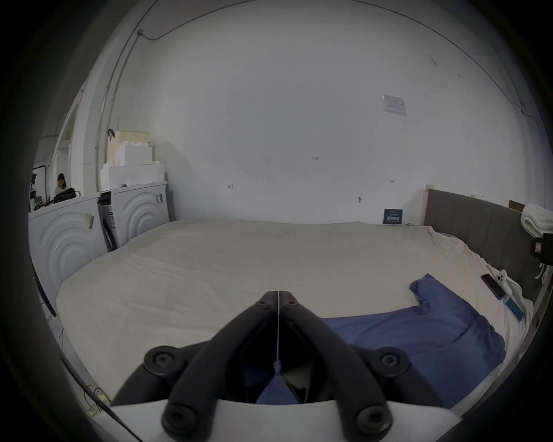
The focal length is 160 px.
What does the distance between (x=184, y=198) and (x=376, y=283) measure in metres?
1.515

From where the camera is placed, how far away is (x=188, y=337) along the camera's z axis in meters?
0.262

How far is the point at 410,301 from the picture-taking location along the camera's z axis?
12.94 inches

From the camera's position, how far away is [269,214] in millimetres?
1224

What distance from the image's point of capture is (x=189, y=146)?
1186mm

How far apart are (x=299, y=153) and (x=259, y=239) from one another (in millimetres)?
677

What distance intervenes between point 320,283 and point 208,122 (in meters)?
1.385

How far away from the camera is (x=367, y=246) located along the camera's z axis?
27.35 inches

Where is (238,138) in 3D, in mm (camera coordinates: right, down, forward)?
(-295, -631, 1115)

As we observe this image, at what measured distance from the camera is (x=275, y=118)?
1033mm

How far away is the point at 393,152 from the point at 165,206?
189.6 cm

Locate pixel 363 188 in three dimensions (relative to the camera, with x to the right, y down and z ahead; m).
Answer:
(0.622, -0.242, 1.067)

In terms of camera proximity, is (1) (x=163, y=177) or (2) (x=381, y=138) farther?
(1) (x=163, y=177)

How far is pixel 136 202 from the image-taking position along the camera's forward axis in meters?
0.877

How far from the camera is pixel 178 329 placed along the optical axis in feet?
0.905

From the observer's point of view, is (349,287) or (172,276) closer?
(349,287)

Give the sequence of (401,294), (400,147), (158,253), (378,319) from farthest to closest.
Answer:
(400,147) → (158,253) → (401,294) → (378,319)

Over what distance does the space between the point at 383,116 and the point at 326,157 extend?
1.939 feet

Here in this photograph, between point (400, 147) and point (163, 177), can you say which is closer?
point (400, 147)

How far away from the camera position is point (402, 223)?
106.7 centimetres

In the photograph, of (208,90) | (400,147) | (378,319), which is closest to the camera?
(378,319)

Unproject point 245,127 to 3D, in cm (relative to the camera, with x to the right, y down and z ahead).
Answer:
(-23.6, -70.6, 108.3)

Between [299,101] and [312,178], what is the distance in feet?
1.945
